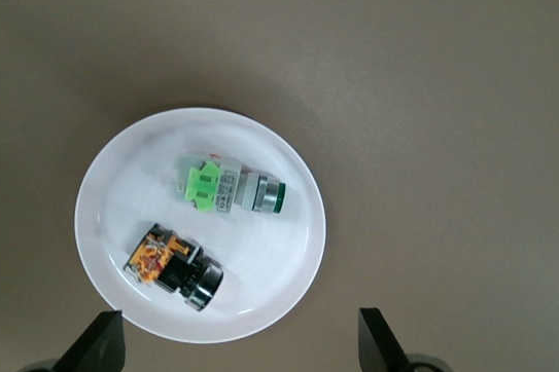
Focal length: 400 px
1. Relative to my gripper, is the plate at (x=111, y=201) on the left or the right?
left
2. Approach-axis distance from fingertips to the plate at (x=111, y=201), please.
0.141 m
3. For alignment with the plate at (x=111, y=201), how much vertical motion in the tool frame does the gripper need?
0.020 m up
